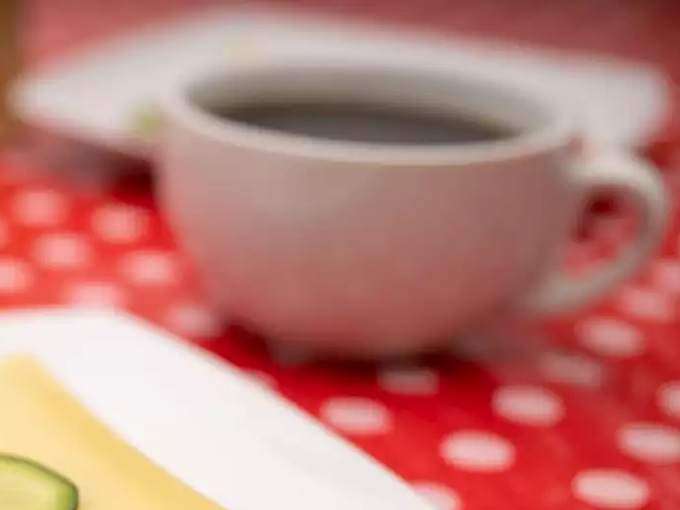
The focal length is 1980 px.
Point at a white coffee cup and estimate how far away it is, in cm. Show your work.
Position in the image: (385, 208)
Edge pixels: (161, 194), (665, 227)
Apparent size = sqrt((665 - 161)^2 + (227 - 194)^2) = 505 px
Physical size ≈ 11.8 cm
Distance from the camera = focal length * physical size / apparent size = 1980 * 11.8 / 505 = 46.3 cm
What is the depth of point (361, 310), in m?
0.468
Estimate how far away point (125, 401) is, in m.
0.424
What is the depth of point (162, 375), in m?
0.432
